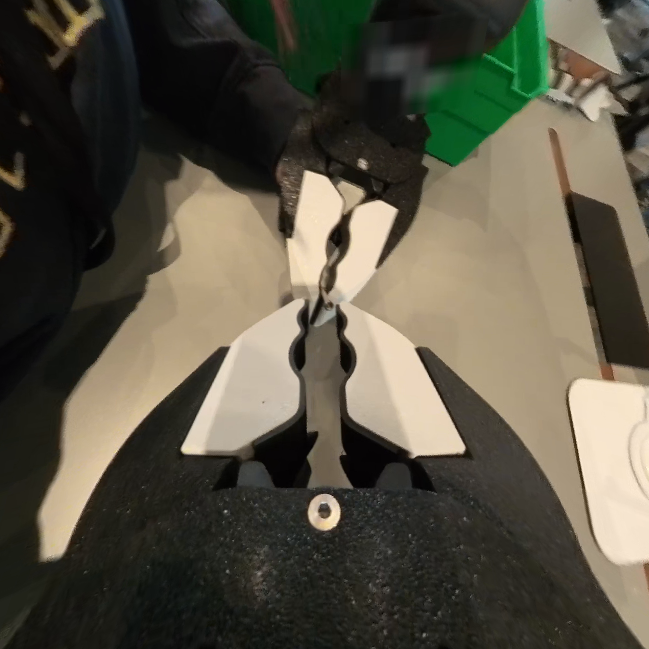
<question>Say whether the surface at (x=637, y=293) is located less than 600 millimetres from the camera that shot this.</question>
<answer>yep</answer>
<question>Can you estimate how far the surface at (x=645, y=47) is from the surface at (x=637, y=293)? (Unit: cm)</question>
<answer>~426.1 centimetres</answer>
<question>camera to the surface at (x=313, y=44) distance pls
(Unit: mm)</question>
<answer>~247 millimetres</answer>
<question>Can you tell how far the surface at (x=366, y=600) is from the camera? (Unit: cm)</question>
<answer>~3.9 centimetres</answer>
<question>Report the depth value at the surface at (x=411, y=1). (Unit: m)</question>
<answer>~0.092 metres</answer>
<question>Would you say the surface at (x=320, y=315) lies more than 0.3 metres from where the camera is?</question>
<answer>nope</answer>
